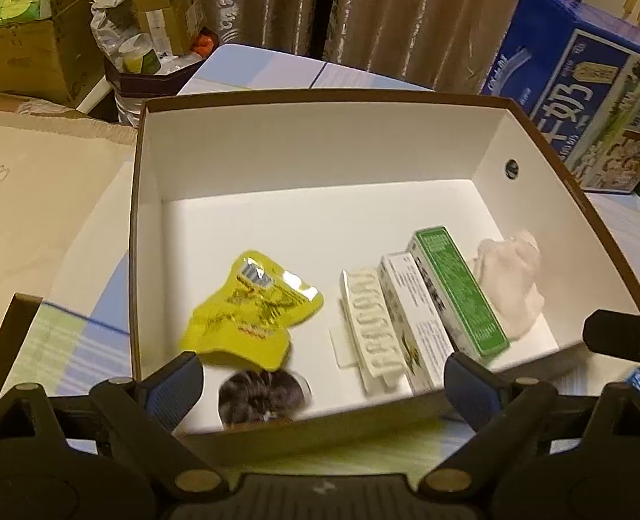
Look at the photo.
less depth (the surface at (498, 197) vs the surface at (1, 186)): surface at (498, 197)
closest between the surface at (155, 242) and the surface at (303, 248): surface at (155, 242)
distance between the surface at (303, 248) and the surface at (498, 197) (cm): 21.8
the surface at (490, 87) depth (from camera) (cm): 43.6
